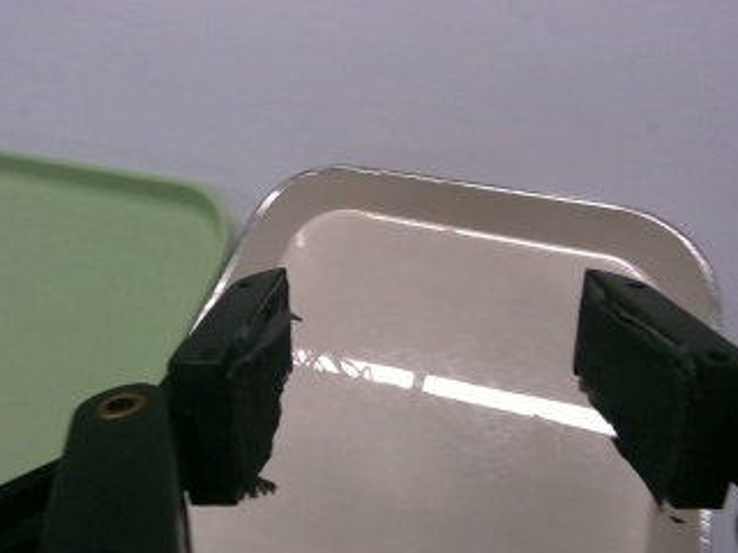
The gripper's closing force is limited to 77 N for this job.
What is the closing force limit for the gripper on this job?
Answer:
The gripper's closing force is limited to 77 N.
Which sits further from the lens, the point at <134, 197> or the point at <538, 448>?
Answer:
It's the point at <134, 197>.
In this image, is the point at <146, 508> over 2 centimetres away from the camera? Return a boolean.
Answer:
True
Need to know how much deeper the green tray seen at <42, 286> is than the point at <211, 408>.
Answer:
About 14.8 centimetres further away.
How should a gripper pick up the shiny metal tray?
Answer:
Grip it gently but firmly by its raised rim and keep it level while lifting.
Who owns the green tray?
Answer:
Can't tell from the photo.
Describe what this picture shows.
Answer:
Two dark gripper fingers are held over an empty, shiny metal tray, with part of a green tray to the left on a pale surface.
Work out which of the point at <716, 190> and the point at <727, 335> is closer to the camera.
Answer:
Going with the point at <727, 335>.
